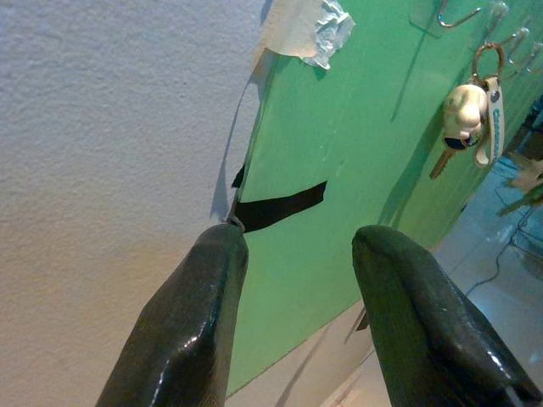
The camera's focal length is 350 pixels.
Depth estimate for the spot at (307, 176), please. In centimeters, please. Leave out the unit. 18.3
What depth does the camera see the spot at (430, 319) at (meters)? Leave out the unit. 0.060
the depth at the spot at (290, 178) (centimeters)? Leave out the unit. 17.4
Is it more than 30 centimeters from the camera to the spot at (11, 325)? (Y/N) N.
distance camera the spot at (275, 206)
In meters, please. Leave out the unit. 0.178
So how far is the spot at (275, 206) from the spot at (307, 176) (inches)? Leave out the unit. 0.9
